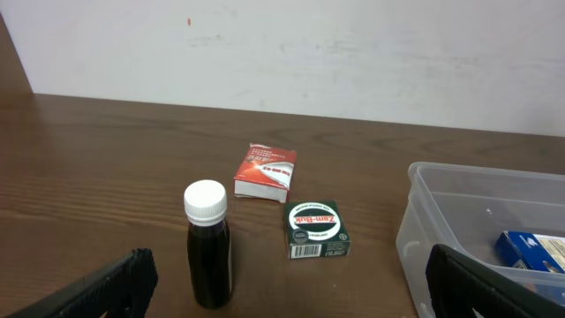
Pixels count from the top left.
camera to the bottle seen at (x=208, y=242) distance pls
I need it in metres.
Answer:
0.208 m
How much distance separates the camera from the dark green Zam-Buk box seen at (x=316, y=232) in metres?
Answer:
0.295 m
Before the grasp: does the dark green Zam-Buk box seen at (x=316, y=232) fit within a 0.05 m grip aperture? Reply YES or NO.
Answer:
NO
